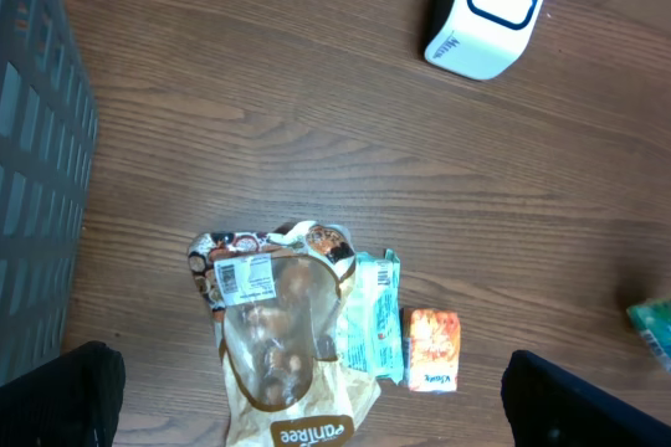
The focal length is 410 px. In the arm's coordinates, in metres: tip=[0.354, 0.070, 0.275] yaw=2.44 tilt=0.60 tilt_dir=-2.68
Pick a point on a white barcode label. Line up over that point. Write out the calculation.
White barcode label: at (242, 273)
Going straight down, the gripper lands at: (230, 291)
Error right in the picture ≈ 0.010 m
Error up in the picture ≈ 0.015 m
Picture right, in the arm's axes = (cos(yaw), sin(yaw)) = (cos(2.44), sin(2.44)) = (-0.764, 0.645)
Picture up, in the arm's axes = (-sin(yaw), cos(yaw)) = (-0.645, -0.764)
Move = error right × picture right + error up × picture up = 0.010 × (-0.764, 0.645) + 0.015 × (-0.645, -0.764) = (-0.017, -0.005) m
Target = tip + move = (0.354, 0.070) + (-0.017, -0.005) = (0.337, 0.065) m
Length of the move = √((-0.017)² + (-0.005)²) = 0.018 m
Lined up before the move (within 0.02 m)? 0.018 < 0.02, so yes
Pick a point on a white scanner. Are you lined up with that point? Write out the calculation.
White scanner: at (480, 32)
Going straight down, the gripper lands at: (230, 291)
Error right in the picture ≈ 0.226 m
Error up in the picture ≈ 0.244 m
Picture right, in the arm's axes = (cos(yaw), sin(yaw)) = (cos(2.44), sin(2.44)) = (-0.764, 0.645)
Picture up, in the arm's axes = (-sin(yaw), cos(yaw)) = (-0.645, -0.764)
Move = error right × picture right + error up × picture up = 0.226 × (-0.764, 0.645) + 0.244 × (-0.645, -0.764) = (-0.330, -0.041) m
Target = tip + move = (0.354, 0.070) + (-0.330, -0.041) = (0.024, 0.029) m
Length of the move = √((-0.330)² + (-0.041)²) = 0.333 m
Lined up (within 0.02 m)? 0.333 ≥ 0.02, so no
